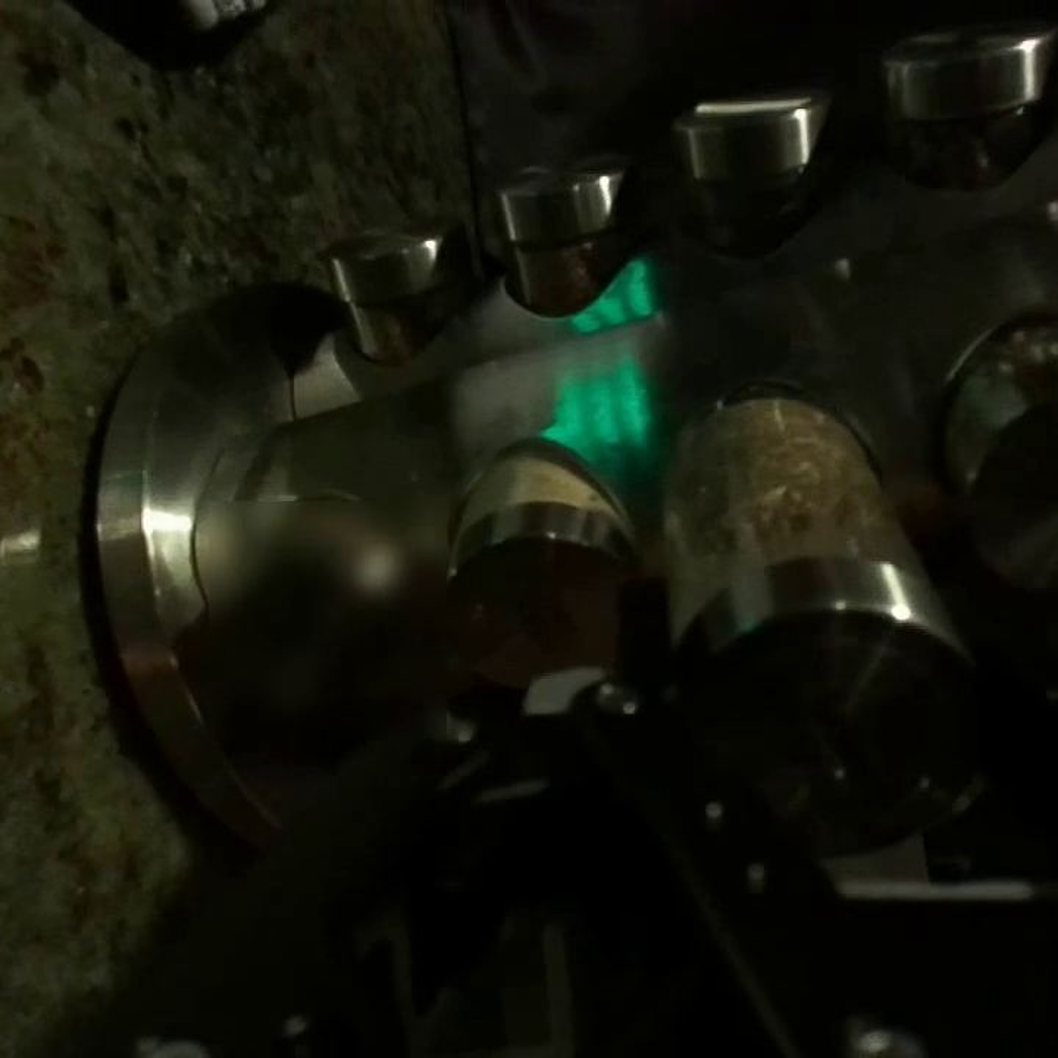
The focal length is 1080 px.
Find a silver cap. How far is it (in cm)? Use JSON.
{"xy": [961, 71], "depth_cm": 26.6}
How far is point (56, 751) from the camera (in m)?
0.263
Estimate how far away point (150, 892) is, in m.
0.280
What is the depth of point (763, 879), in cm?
8.9
